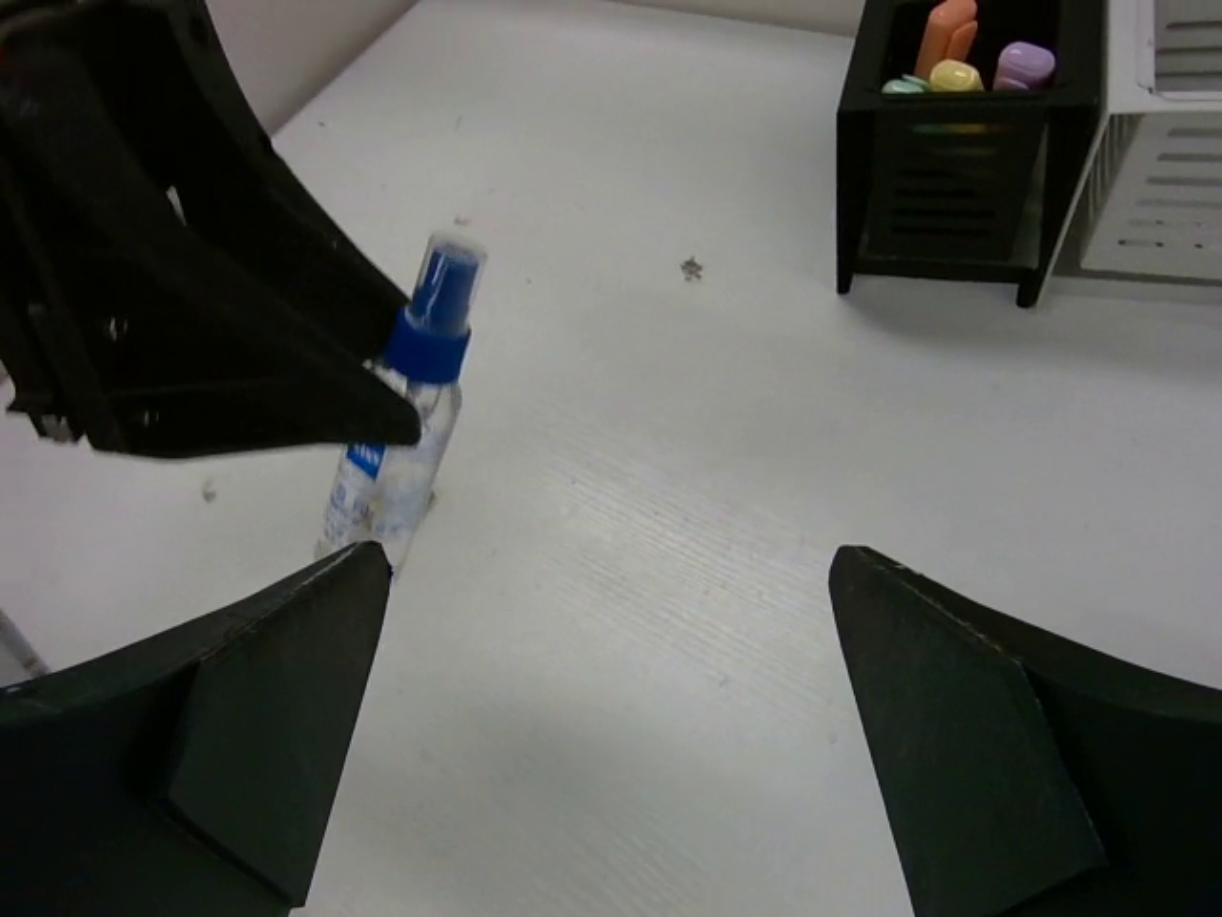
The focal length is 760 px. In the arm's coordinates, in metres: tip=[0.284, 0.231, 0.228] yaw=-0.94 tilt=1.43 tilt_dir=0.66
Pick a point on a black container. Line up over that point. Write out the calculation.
Black container: at (957, 182)
Going straight down, the gripper lands at: (733, 770)
Gap right in the picture ≈ 0.145 m
Gap up in the picture ≈ 0.256 m
Picture right, in the arm's axes = (cos(yaw), sin(yaw)) = (cos(-0.94), sin(-0.94)) = (0.590, -0.808)
Picture up, in the arm's axes = (-sin(yaw), cos(yaw)) = (0.808, 0.590)
Move = gap right × picture right + gap up × picture up = 0.145 × (0.590, -0.808) + 0.256 × (0.808, 0.590) = (0.292, 0.034) m
Goal = tip + move = (0.284, 0.231) + (0.292, 0.034) = (0.576, 0.265) m
Distance to move = √(0.292² + 0.034²) = 0.294 m
Lined up already (within 0.02 m)? 0.294 ≥ 0.02, so no
